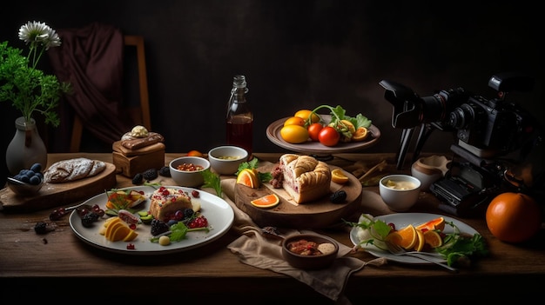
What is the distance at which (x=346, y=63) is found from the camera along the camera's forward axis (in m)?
3.53

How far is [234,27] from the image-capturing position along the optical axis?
11.3ft

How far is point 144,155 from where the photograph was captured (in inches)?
98.3

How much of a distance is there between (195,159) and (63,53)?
51.0 inches

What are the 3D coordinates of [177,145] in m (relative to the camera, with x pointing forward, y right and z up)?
(3.73, -0.63, 0.05)

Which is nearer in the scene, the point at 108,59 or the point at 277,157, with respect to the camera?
the point at 277,157

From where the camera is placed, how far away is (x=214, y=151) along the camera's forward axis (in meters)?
2.60

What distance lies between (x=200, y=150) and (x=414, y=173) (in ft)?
5.62

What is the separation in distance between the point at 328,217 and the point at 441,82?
188 cm

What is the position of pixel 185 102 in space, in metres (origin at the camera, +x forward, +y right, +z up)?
(3.60, -0.56, 0.32)

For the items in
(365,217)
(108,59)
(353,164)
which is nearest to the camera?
(365,217)

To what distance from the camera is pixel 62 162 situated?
2342 mm

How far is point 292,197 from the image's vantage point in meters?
2.18

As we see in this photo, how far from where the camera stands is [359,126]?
2.71 meters

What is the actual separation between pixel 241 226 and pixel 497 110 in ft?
3.40

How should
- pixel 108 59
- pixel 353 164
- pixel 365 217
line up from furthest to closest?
1. pixel 108 59
2. pixel 353 164
3. pixel 365 217

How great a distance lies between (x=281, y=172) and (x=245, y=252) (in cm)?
50

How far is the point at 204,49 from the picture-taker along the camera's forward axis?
137 inches

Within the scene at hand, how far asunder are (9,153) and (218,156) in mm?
902

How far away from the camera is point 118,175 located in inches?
99.1

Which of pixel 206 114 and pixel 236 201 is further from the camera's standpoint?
pixel 206 114

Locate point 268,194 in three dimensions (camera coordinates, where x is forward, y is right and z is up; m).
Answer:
(2.21, -0.02, -0.16)

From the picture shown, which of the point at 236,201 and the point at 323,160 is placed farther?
the point at 323,160
